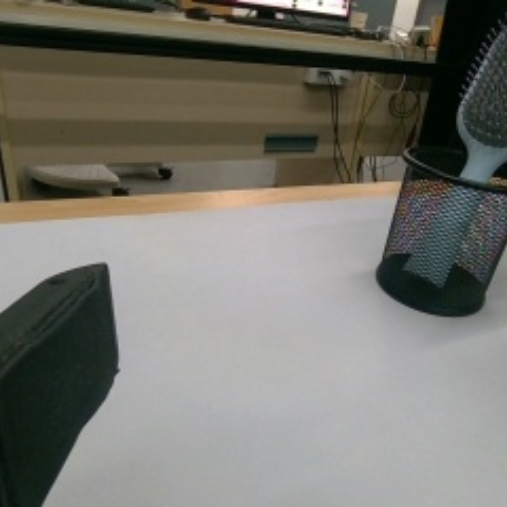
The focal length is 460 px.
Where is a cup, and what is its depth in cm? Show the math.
Location: (455, 216)
Edge pixels: (394, 215), (502, 252)
Size in pixels = sqrt((502 - 394)^2 + (252 - 215)^2) = 114 px
Real size ≈ 7.5 cm
Depth = focal length * real size / size in pixels = 460 * 7.5 / 114 = 30.3 cm
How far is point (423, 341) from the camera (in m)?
0.29
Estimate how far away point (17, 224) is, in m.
0.36
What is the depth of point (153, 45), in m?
1.01
